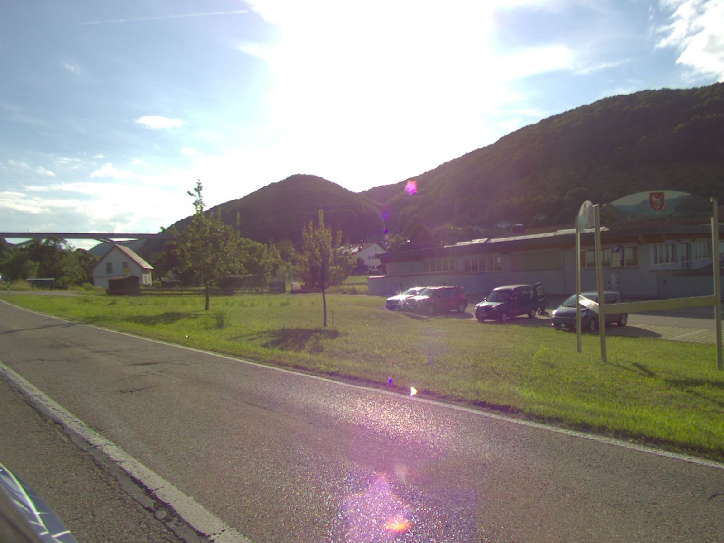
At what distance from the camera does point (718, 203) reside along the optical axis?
888 centimetres

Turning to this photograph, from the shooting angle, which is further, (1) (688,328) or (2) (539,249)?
(2) (539,249)

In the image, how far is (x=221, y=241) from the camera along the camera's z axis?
24637 mm

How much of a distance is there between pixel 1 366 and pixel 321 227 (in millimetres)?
11618

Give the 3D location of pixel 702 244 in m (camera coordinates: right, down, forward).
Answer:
(33.26, -2.57, 42.58)

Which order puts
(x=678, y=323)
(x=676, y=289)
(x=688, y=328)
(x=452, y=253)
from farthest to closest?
1. (x=452, y=253)
2. (x=676, y=289)
3. (x=678, y=323)
4. (x=688, y=328)

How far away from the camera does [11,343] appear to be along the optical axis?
1087 centimetres

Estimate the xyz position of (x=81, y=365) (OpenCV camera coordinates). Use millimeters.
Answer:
(-4718, 1540, 7846)

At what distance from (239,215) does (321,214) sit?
9.27 meters

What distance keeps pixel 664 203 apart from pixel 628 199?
0.79 metres

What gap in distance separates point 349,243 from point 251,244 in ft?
213

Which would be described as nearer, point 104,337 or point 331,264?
point 104,337

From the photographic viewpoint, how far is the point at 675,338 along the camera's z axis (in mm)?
16538

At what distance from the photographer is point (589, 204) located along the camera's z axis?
964 centimetres

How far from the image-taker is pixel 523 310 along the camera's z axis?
2352 cm

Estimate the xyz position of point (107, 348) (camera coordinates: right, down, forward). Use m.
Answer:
(-5.33, 1.57, 9.76)

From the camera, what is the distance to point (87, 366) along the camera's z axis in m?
7.74

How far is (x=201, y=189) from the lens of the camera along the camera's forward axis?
1034 inches

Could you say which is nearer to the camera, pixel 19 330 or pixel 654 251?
pixel 19 330

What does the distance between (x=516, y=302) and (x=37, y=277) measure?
7773 centimetres

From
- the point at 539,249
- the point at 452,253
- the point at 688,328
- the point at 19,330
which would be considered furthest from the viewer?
the point at 452,253

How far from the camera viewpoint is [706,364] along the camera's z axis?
32.1 ft

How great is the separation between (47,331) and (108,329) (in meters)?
1.48
